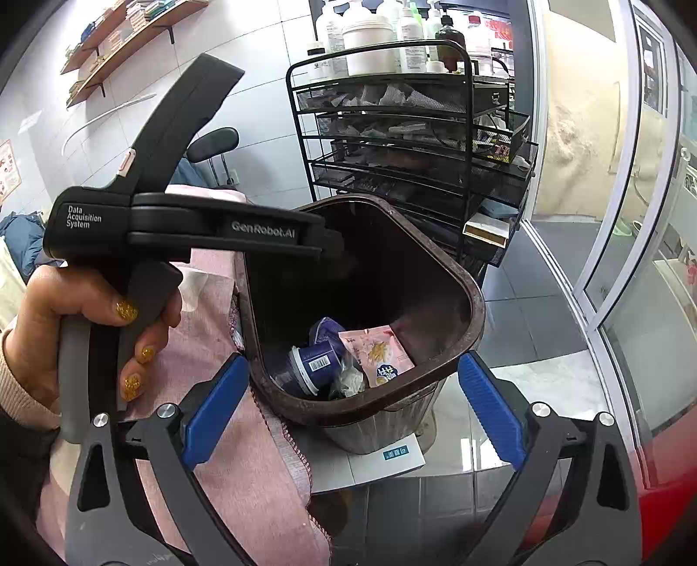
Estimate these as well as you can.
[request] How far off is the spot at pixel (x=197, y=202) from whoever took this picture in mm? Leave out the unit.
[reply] 83
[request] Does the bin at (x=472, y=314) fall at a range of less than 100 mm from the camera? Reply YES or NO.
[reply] NO
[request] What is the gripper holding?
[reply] The gripper's jaws are open and not holding anything.
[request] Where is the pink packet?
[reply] The pink packet is inside the dark bin.
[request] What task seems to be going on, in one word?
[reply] Cleaning
